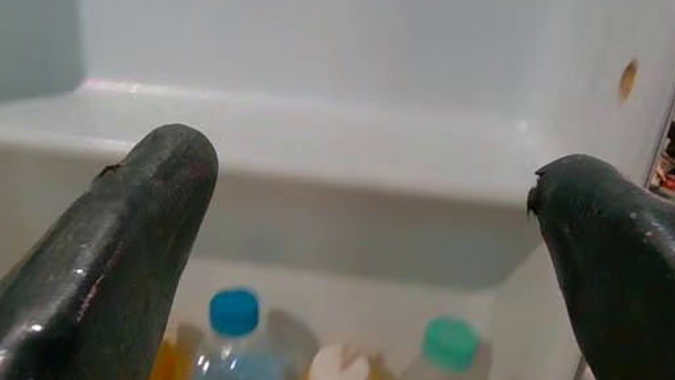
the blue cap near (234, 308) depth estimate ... 0.27m
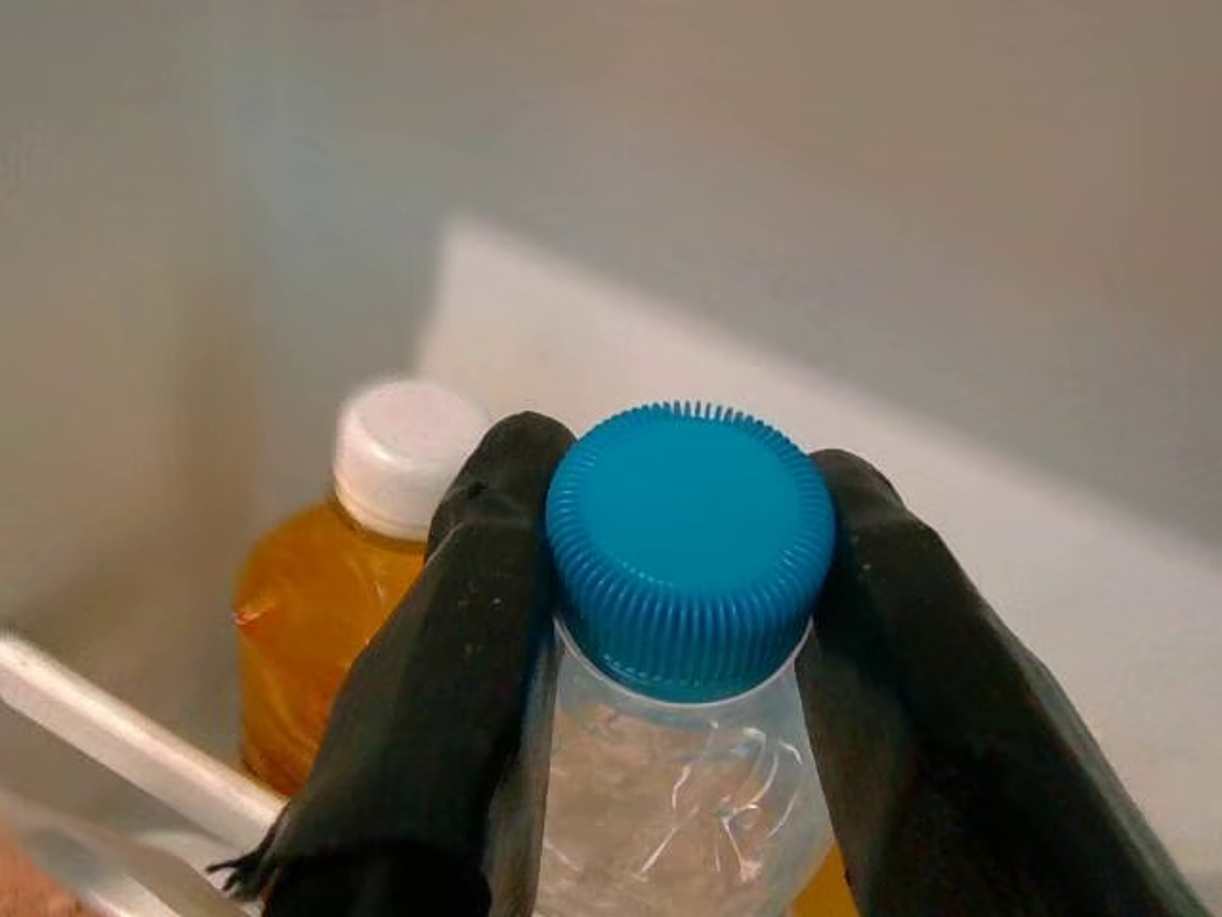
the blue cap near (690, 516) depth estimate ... 0.08m
